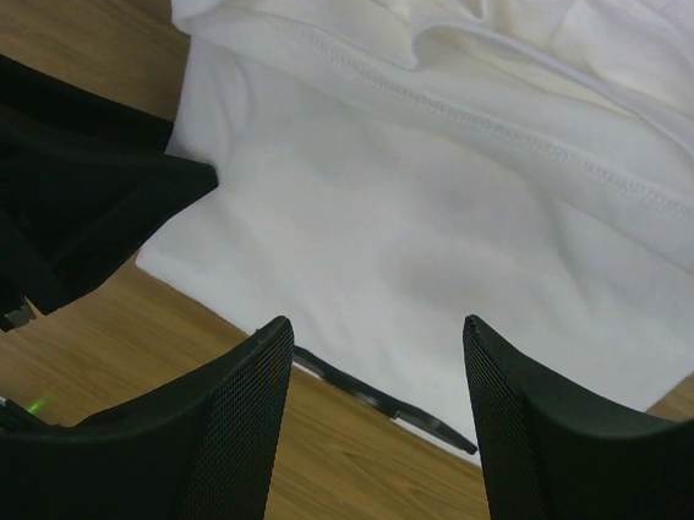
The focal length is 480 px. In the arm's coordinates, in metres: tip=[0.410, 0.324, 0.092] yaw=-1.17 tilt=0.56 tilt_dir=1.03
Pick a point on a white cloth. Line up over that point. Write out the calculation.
White cloth: at (512, 146)
Where the gripper would land: (428, 255)
Gap right in the picture ≈ 0.030 m
Gap up in the picture ≈ 0.046 m
Picture right, in the arm's axes = (cos(yaw), sin(yaw)) = (cos(-1.17), sin(-1.17)) = (0.390, -0.921)
Picture up, in the arm's axes = (-sin(yaw), cos(yaw)) = (0.921, 0.390)
Move = gap right × picture right + gap up × picture up = 0.030 × (0.390, -0.921) + 0.046 × (0.921, 0.390) = (0.054, -0.010) m
Goal = tip + move = (0.410, 0.324) + (0.054, -0.010) = (0.464, 0.314) m
Length of the move = √(0.054² + (-0.010)²) = 0.055 m
Lined up before moving (within 0.02 m)? 0.055 ≥ 0.02, so no
